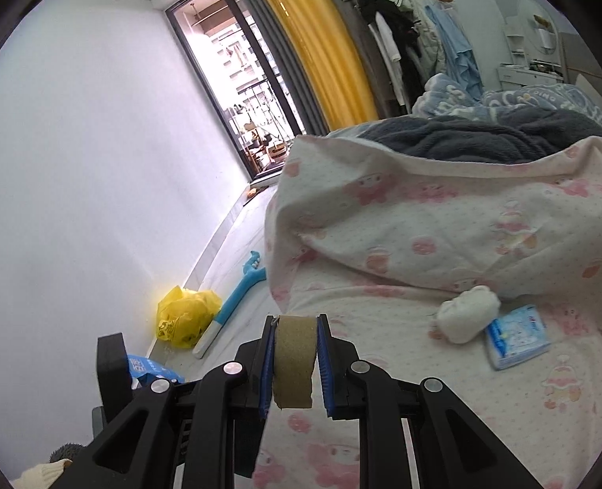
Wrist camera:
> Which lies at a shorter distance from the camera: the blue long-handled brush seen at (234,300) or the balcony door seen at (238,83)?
the blue long-handled brush
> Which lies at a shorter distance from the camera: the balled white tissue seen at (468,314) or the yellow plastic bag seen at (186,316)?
the balled white tissue
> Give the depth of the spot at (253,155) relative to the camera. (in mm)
2474 mm
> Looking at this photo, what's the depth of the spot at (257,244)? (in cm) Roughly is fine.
146 cm
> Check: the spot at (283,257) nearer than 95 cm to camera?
yes
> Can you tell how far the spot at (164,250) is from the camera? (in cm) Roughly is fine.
116 cm
